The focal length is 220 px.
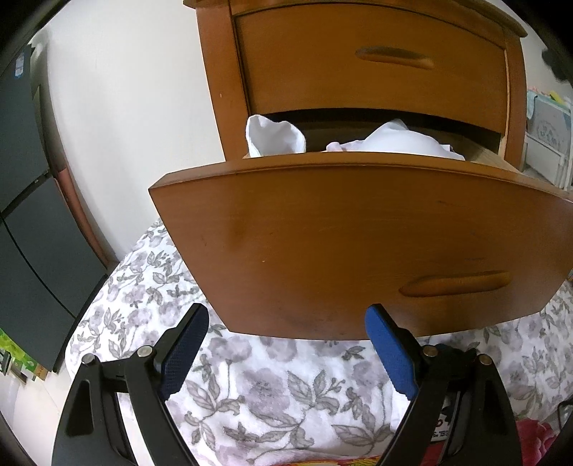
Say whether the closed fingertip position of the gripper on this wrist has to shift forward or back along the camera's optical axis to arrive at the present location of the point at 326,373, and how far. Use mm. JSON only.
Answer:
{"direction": "forward", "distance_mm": 120}

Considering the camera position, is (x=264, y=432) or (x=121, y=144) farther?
(x=121, y=144)

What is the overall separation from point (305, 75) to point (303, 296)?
24.1 cm

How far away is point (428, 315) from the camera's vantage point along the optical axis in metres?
0.134

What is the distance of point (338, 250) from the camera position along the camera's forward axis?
10.7cm

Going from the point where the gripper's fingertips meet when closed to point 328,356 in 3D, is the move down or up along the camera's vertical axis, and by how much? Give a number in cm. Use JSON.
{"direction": "down", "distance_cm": 11.4}

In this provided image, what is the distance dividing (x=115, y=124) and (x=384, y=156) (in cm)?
104.5

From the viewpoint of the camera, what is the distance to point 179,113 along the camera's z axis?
1.938ft

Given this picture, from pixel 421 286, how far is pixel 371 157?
0.085m

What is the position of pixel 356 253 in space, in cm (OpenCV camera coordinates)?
(3.5, 0.4, 10.6)

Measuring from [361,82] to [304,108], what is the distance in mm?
79

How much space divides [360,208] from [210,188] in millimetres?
67

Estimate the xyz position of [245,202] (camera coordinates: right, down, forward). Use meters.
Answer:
(-0.018, -0.020, 0.096)

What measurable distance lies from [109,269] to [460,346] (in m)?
1.780

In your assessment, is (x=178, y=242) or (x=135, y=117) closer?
(x=178, y=242)

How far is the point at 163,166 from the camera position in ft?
2.410

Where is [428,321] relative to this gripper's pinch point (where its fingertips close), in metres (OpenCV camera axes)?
(0.111, 0.023, 0.007)

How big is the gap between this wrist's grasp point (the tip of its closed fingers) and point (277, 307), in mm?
20

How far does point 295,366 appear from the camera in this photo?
0.264 m

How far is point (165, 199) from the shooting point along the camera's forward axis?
0.101m

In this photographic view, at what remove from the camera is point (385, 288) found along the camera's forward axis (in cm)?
12.0

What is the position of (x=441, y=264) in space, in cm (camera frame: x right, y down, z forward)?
(8.8, 1.0, 10.1)

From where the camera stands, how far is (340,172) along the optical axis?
0.265ft

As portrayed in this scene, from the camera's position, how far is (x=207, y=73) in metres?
0.199

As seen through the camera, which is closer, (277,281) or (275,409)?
(277,281)

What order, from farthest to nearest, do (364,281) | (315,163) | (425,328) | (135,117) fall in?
(135,117), (425,328), (364,281), (315,163)

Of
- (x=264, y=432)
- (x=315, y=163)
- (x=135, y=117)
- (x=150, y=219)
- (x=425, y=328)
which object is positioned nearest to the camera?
(x=315, y=163)
